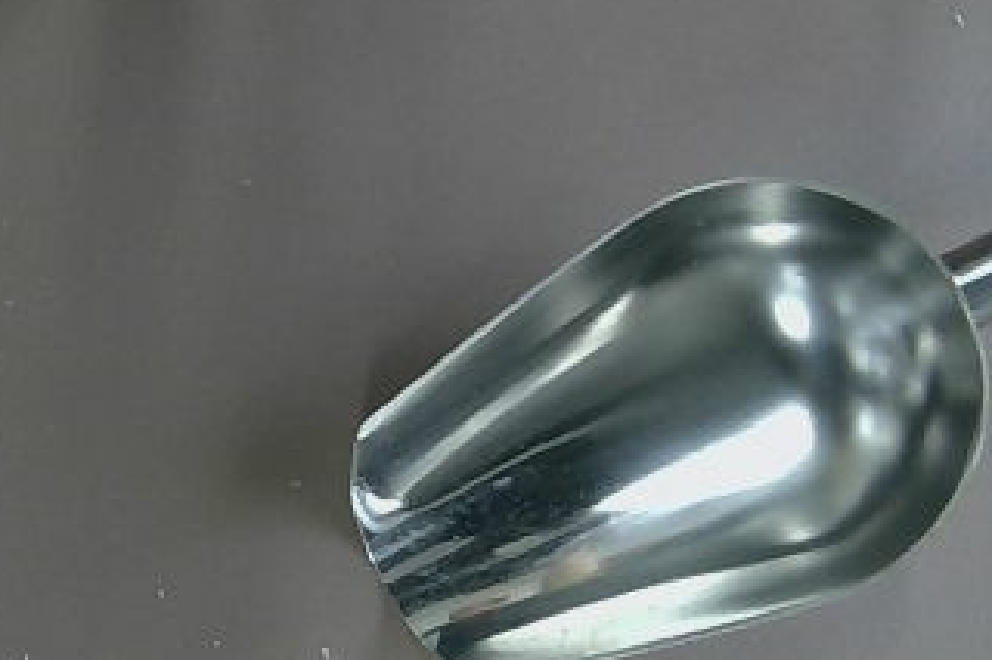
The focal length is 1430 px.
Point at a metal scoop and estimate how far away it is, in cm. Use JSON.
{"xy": [720, 419], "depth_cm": 33.5}
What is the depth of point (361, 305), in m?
0.362
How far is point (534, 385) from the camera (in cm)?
33.7
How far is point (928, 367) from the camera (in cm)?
32.1
